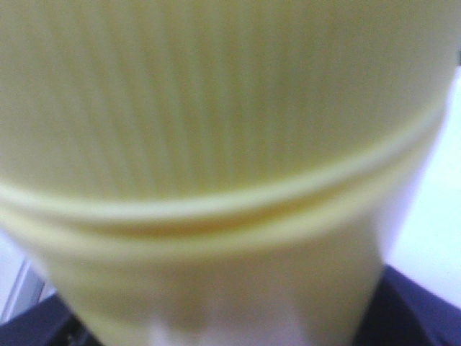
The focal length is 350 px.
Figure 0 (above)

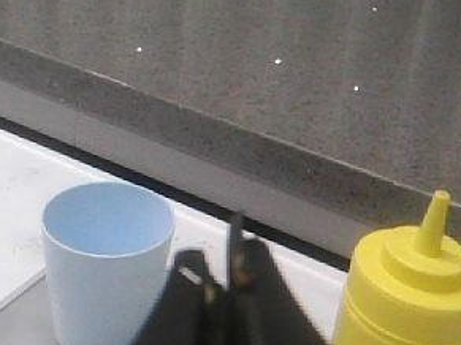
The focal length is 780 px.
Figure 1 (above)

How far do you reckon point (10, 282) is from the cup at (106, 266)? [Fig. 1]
Around 0.19 m, point to point.
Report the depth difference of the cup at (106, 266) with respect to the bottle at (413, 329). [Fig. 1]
By about 0.07 m.
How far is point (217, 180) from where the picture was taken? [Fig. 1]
0.67 m or so.
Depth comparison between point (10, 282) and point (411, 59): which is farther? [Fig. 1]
I'd go with point (411, 59).
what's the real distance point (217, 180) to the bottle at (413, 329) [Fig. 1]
Around 0.34 m, point to point.
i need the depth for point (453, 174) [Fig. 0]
Approximately 0.22 m.
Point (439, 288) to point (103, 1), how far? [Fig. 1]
I'd say 0.62 m.
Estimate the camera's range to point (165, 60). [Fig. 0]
0.11 m, roughly.
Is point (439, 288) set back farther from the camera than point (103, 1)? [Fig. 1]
No.
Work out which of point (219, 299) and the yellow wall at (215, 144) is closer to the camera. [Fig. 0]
Point (219, 299), it seems.
